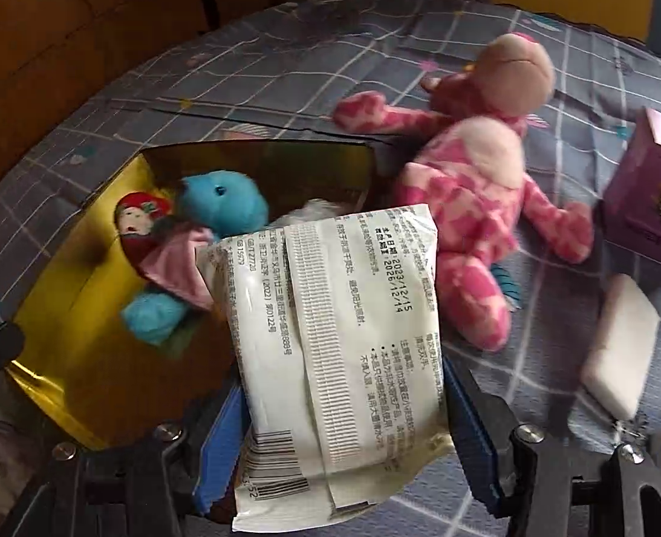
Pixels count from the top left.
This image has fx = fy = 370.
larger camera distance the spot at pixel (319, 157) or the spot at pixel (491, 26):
The spot at pixel (491, 26).
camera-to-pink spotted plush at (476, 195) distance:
0.214 metres.
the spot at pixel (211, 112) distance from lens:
0.479 metres.
